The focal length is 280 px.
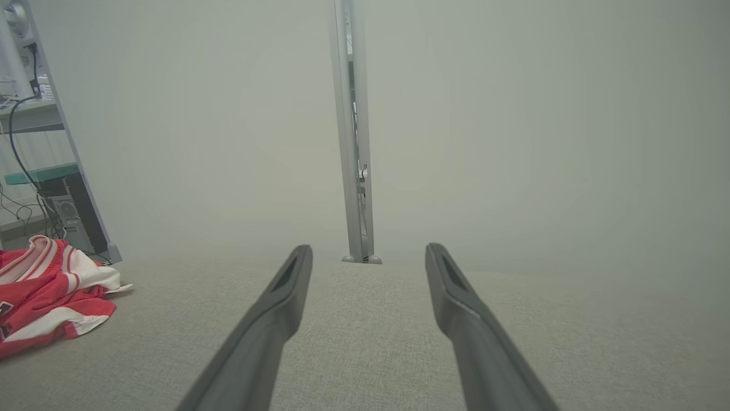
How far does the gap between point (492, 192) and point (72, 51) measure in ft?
4.289

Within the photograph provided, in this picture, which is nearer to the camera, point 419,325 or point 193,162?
point 419,325

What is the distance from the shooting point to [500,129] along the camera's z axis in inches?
24.43

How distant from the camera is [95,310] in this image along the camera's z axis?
0.375 m

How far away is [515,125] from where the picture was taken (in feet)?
1.996

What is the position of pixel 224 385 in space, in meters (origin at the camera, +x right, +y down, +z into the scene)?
(-0.028, 0.031, 0.056)

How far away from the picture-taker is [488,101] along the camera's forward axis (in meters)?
0.607

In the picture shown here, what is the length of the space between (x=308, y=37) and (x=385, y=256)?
58.1cm

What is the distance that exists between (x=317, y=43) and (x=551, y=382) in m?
0.751

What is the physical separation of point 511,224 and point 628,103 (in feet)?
1.076

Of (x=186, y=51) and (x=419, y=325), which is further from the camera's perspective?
(x=186, y=51)

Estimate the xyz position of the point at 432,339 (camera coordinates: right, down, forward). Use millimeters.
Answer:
(74, 122, 309)

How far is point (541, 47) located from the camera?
1.797 feet

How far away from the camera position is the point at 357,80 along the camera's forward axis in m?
0.665

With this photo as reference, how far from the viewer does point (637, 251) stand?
62.4 centimetres

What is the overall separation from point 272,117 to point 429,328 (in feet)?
2.161

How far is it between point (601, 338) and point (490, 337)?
0.342m

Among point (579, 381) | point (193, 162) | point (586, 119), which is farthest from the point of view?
point (193, 162)

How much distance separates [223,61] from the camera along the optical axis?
2.349ft

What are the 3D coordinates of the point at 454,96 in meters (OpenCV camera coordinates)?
(0.199, -0.294, 0.623)

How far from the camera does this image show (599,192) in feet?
1.991

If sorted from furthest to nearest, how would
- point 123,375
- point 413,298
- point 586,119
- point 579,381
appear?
point 586,119 → point 413,298 → point 123,375 → point 579,381

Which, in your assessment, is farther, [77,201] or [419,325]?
[77,201]
